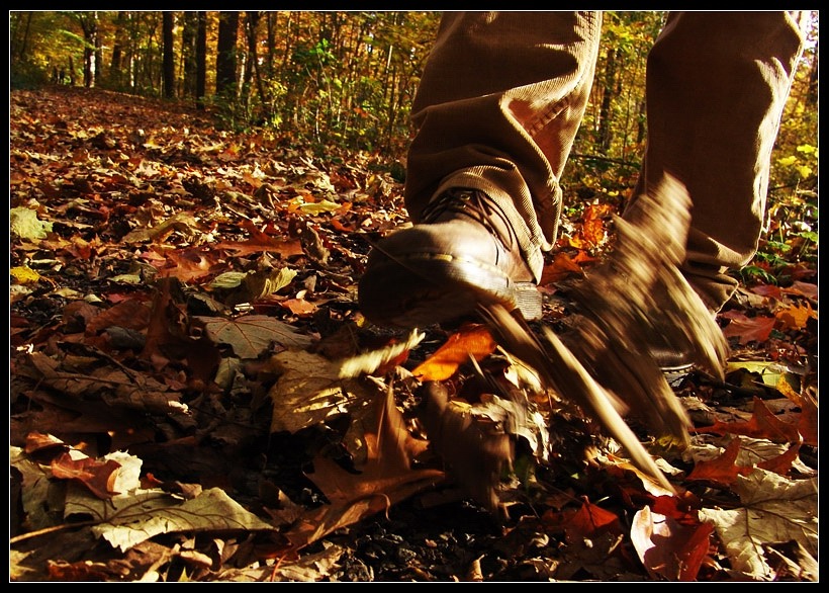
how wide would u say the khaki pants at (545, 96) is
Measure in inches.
15.4 inches
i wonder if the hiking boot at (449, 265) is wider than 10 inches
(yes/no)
No
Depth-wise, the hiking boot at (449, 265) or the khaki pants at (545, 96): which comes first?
The hiking boot
